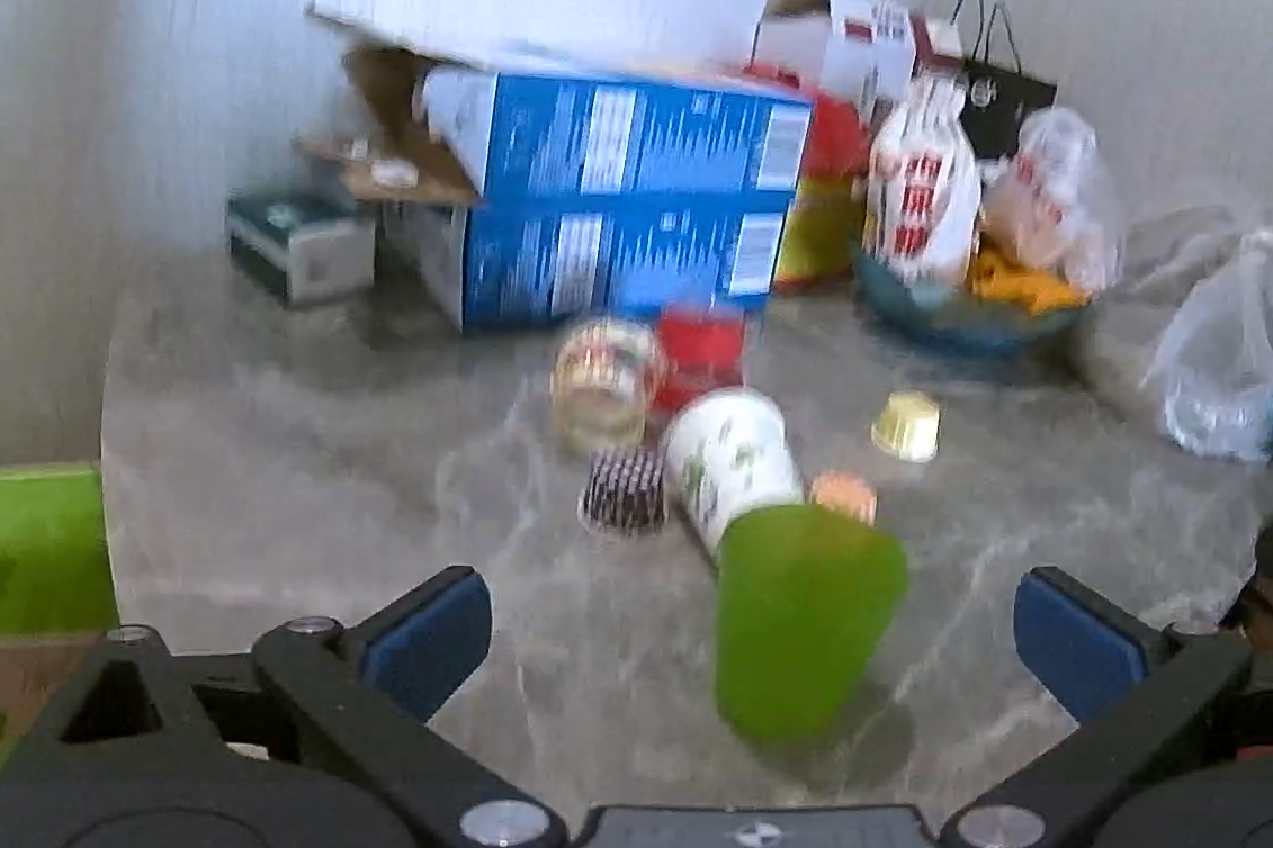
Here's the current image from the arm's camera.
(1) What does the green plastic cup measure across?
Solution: 6.6 cm
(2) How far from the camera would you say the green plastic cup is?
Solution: 30.2 cm
